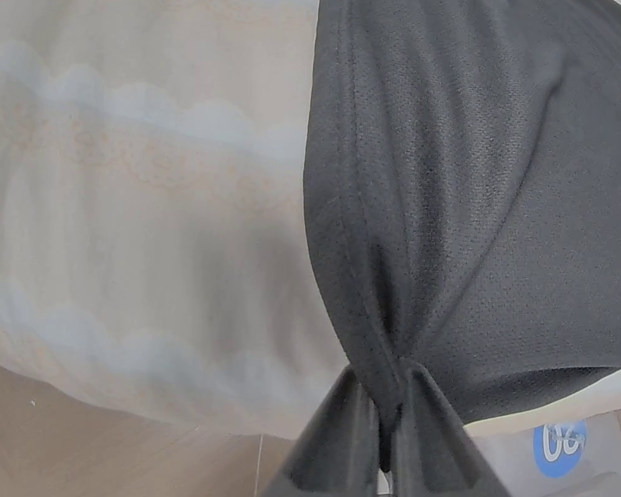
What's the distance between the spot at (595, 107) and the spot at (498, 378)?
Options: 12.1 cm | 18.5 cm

18.5 cm

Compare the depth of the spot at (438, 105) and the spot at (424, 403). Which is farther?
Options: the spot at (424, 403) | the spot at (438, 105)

the spot at (438, 105)

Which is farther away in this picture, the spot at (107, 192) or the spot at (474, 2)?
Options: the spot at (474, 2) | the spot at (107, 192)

the spot at (474, 2)

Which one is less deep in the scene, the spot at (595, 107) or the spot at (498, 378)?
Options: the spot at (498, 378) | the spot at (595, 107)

the spot at (498, 378)

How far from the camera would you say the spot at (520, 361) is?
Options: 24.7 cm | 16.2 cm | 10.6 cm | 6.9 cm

10.6 cm

